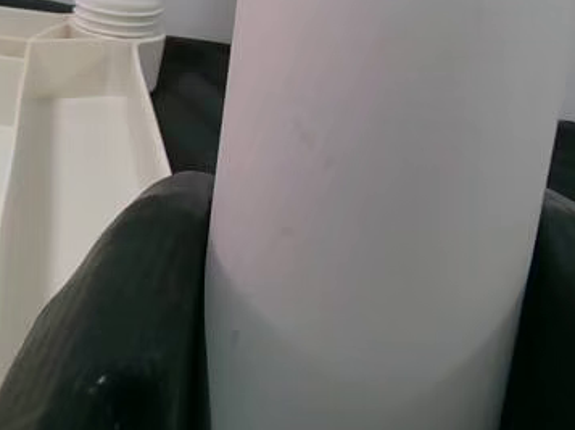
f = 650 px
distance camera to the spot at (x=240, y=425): 3 inches
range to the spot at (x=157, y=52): 15 inches
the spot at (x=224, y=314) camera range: 3 inches
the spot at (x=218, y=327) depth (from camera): 3 inches
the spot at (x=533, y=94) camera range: 2 inches
